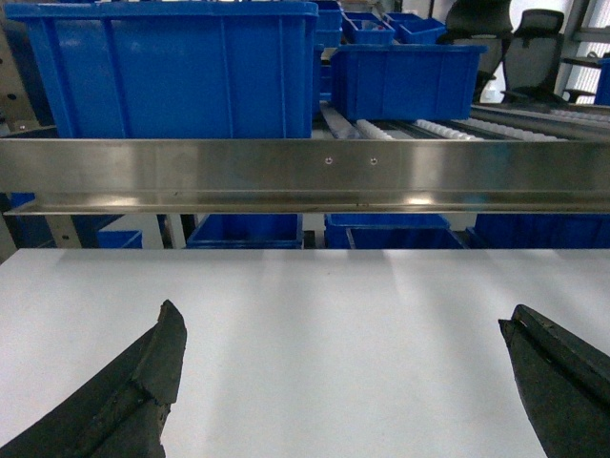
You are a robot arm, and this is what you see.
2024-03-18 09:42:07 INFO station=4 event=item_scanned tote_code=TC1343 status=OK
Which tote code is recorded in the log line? The recorded tote code is TC1343.
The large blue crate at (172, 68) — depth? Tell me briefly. 45.8 cm from the camera.
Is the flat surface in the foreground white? Yes, it is white.
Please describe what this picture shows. The picture shows an empty white surface between two dark gripper fingers, with a horizontal metal beam and several blue containers behind it.
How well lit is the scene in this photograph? It is brightly lit.
